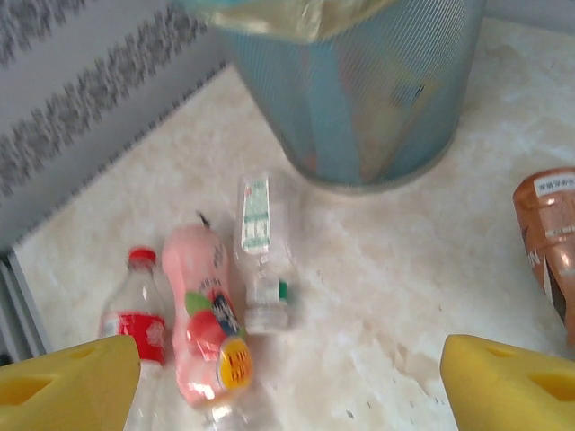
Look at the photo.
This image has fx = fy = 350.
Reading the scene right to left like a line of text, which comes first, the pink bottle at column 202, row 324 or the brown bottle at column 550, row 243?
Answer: the brown bottle
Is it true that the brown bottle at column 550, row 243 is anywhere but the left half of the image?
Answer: yes
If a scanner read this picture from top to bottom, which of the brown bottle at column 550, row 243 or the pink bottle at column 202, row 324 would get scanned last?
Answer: the pink bottle
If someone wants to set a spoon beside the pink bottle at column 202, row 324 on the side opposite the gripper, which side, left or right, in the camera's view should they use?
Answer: left
